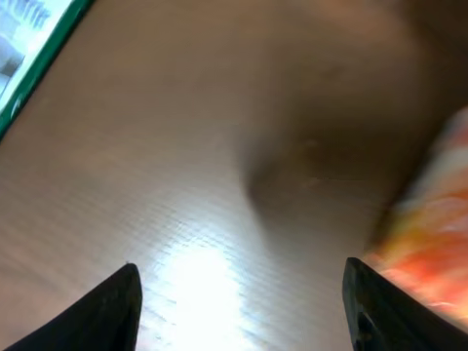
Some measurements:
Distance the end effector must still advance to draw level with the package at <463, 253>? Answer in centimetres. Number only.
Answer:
2.0
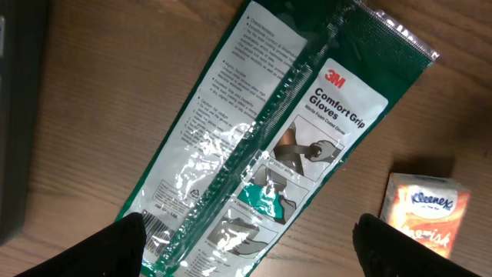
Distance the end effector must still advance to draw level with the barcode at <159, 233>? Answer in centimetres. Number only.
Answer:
9.3
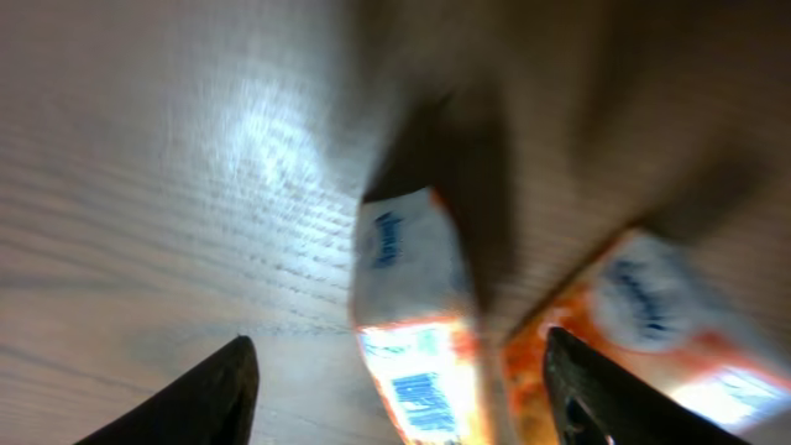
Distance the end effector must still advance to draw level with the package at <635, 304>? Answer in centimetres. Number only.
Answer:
2.4
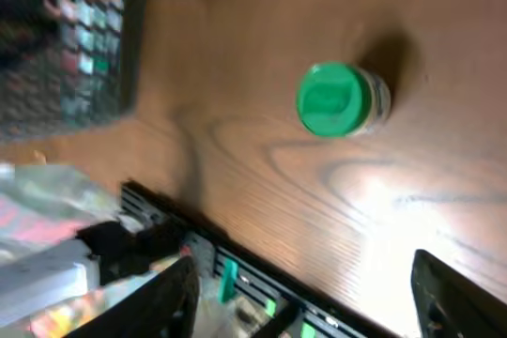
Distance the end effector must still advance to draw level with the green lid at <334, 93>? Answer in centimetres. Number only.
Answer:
19.3
